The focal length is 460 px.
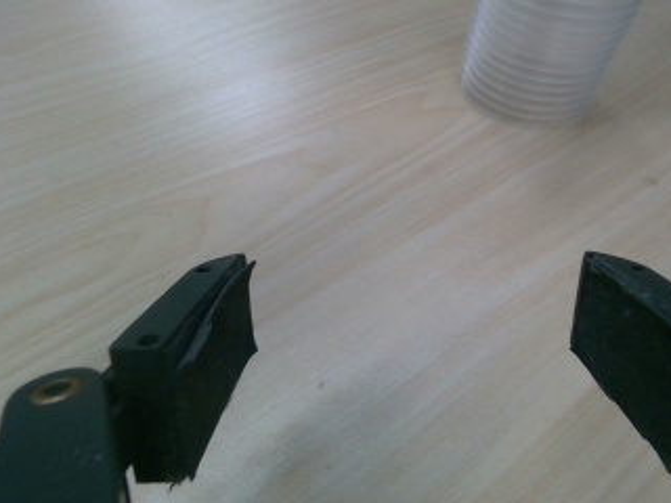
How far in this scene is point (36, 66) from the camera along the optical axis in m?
0.250

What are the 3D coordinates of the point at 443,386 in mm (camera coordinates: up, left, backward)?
(-44, -35, -146)

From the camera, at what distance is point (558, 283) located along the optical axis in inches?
6.59

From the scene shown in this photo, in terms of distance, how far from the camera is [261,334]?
0.521 ft

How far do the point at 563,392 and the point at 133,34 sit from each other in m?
0.285

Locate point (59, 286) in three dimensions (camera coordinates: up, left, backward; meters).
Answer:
(-0.012, 0.099, -0.171)

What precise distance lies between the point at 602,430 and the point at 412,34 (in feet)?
0.765

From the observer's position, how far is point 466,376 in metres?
0.148

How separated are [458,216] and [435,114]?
0.068 metres

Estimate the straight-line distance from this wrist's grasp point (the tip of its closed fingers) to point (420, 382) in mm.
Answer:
51

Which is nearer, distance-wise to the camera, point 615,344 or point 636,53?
point 615,344

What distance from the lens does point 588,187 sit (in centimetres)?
19.6

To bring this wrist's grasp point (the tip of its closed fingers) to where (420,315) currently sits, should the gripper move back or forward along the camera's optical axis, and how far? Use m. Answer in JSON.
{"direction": "forward", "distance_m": 0.049}

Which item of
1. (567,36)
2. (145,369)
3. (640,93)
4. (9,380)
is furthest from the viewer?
(640,93)

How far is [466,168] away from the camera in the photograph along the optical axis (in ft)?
0.669

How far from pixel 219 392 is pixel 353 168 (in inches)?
5.44

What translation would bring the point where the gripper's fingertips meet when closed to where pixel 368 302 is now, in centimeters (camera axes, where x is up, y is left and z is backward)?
(-1.1, 0.6, -5.2)

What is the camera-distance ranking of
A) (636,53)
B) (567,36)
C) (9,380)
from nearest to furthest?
(9,380)
(567,36)
(636,53)

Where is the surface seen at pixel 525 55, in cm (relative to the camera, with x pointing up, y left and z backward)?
(8.7, -8.4, -19.5)

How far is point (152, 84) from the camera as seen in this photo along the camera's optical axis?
24.1cm

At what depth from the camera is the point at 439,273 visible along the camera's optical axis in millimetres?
171

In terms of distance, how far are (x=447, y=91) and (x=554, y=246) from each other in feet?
0.350

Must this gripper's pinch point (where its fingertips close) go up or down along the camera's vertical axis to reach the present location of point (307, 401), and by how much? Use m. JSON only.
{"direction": "down", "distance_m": 0.040}

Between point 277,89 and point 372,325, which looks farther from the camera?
point 277,89

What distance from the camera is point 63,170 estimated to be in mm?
205

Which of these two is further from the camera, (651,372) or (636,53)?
(636,53)

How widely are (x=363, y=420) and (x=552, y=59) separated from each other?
0.555 ft
